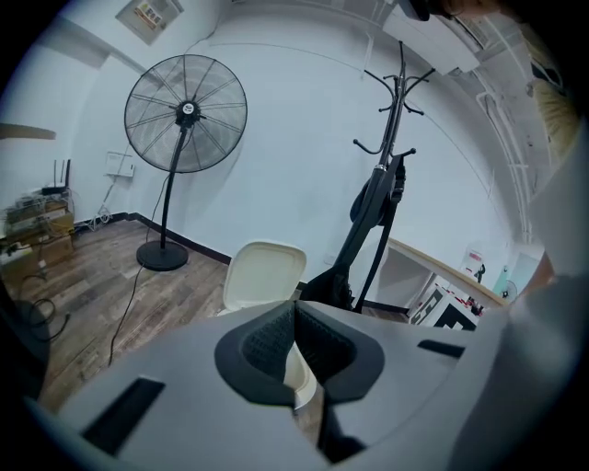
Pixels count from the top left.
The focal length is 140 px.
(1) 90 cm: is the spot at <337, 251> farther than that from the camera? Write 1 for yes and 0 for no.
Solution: 1
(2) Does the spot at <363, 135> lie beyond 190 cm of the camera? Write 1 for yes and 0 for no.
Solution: 0
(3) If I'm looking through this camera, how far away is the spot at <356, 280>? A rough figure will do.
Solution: around 130 cm
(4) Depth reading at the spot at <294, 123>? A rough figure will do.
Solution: around 99 cm
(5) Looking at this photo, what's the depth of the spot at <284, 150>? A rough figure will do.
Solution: around 103 cm
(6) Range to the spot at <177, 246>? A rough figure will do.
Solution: around 104 cm
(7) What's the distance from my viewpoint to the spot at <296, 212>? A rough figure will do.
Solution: around 114 cm
